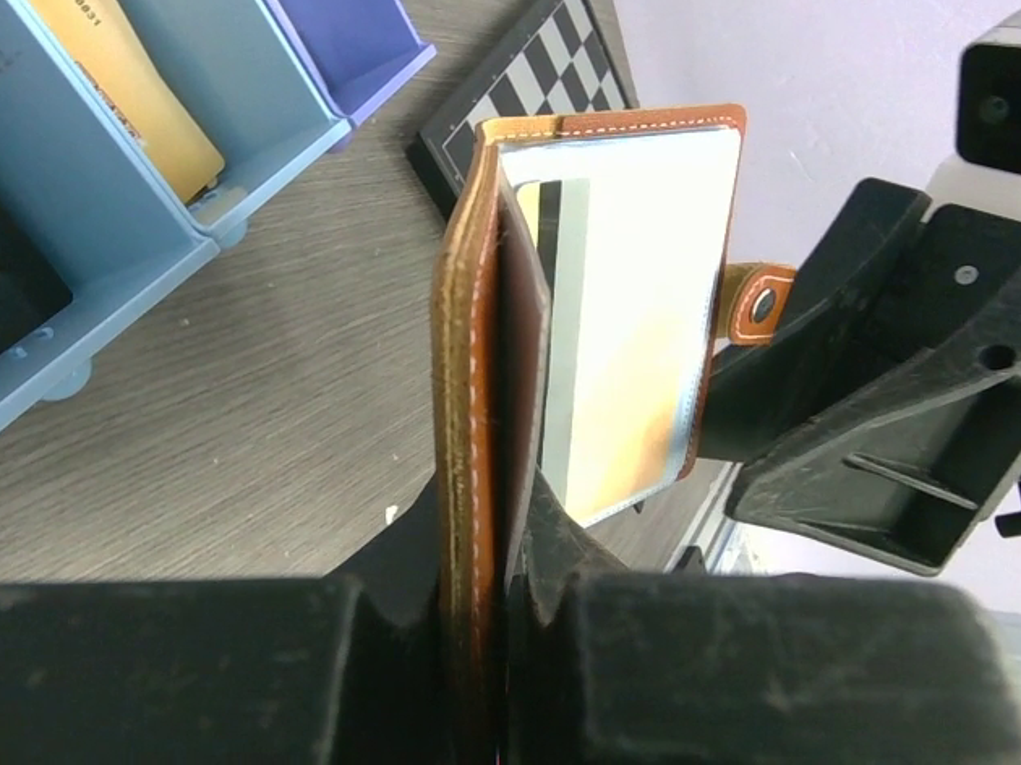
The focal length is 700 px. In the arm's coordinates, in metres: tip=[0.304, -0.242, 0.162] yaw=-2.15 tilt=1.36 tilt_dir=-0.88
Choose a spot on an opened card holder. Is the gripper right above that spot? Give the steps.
Opened card holder: pixel (465, 360)
Going straight down, the gripper lands at: (123, 517)
Gap right in the image ~ -0.065 m (as if seen from straight overhead; perspective puts the point's pixel right of the landing spot)
Gap up in the image ~ -0.007 m (as if seen from straight overhead; perspective puts the point's pixel above the landing spot)
Image right, in the arm's axes = (cos(yaw), sin(yaw)) = (cos(-2.15), sin(-2.15)) = (-0.547, -0.837)
Image up, in the arm's axes = (-sin(yaw), cos(yaw)) = (0.837, -0.547)
Move = gap right * image right + gap up * image up = -0.065 * (-0.547, -0.837) + (-0.007) * (0.837, -0.547) = (0.030, 0.058) m
Goal = tip + move = (0.304, -0.242) + (0.030, 0.058) = (0.334, -0.184) m
Distance to move = sqrt(0.030**2 + 0.058**2) = 0.065 m
Lined up (within 0.02 m)? 0.065 >= 0.02, so no
